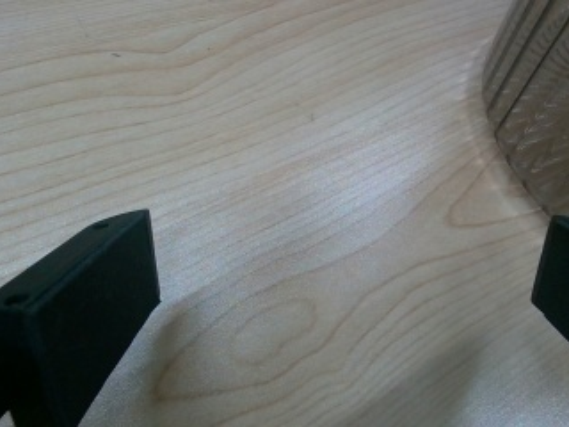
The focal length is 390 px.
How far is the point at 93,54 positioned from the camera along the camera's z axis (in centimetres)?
15.6

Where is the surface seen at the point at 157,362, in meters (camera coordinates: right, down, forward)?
(-0.032, 0.037, 0.099)

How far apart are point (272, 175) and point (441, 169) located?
60 millimetres

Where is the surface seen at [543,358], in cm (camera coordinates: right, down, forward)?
(7.1, 4.0, 10.1)

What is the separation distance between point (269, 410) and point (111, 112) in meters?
0.112

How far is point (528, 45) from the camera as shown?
0.120 m

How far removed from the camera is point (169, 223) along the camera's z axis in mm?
119

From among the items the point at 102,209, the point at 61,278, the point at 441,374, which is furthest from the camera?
the point at 102,209

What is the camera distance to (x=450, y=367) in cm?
10.0

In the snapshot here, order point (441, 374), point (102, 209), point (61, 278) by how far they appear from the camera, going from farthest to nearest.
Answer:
1. point (102, 209)
2. point (441, 374)
3. point (61, 278)

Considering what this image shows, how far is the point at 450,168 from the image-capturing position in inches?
5.28

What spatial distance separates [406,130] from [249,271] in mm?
80

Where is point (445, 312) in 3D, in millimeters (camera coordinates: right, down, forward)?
(46, 28, 107)

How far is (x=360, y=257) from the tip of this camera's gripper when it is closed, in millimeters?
8

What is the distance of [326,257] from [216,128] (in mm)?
61

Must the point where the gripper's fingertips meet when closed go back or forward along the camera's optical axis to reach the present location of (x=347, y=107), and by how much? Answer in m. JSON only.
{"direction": "forward", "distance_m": 0.035}

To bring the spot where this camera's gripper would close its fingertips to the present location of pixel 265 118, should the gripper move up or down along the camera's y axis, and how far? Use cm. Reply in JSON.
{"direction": "up", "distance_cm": 4.2}

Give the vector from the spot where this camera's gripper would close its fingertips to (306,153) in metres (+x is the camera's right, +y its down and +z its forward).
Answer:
(-0.009, -0.028, 0.022)

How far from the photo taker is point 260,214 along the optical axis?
0.398 ft

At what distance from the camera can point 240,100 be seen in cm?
14.6

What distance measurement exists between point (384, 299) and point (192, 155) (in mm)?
78

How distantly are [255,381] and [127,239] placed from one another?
0.047 meters

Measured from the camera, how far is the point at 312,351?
10.1cm

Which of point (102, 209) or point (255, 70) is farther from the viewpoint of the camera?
point (255, 70)

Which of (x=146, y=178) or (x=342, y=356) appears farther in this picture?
(x=146, y=178)

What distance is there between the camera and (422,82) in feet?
0.516

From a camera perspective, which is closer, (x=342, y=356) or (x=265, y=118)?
(x=342, y=356)
